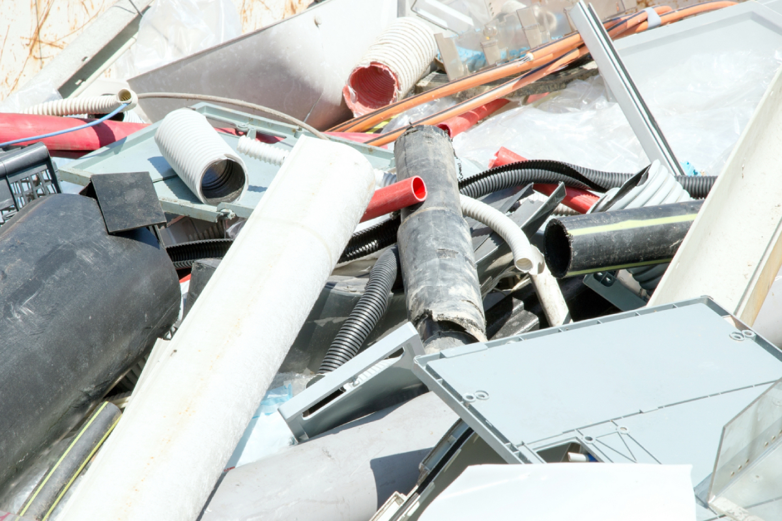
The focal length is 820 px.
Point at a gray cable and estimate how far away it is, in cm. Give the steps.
Location: (234, 103)
Edge pixels: (140, 94), (328, 137)
Apparent span = √((328 − 140)² + (137 − 94)²) = 193 px
Real span ≈ 54.8 cm
Distance = focal length × real span / apparent span = 820 × 54.8 / 193 = 232.8 cm
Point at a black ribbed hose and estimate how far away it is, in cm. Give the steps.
Location: (508, 181)
Edge pixels: (352, 238), (715, 178)
Apparent span = √((715 − 352)² + (238 − 178)²) = 368 px
Real span ≈ 93.8 cm
Distance = focal length × real span / apparent span = 820 × 93.8 / 368 = 209.0 cm
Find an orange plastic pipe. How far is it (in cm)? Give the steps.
Location: (481, 77)
Edge pixels: (335, 130), (668, 8)
Apparent span = √((668 − 335)² + (130 − 8)²) = 355 px
Real span ≈ 121.0 cm
Distance = focal length × real span / apparent span = 820 × 121.0 / 355 = 279.5 cm
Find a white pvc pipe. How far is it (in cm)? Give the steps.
Location: (521, 258)
Edge pixels: (465, 195), (568, 320)
Apparent span = √((568 − 465)² + (320 − 195)²) = 162 px
Real span ≈ 37.2 cm
Distance = focal length × real span / apparent span = 820 × 37.2 / 162 = 188.3 cm
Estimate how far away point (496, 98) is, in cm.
282.4
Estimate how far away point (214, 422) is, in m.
1.40
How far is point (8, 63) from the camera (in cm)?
294.8
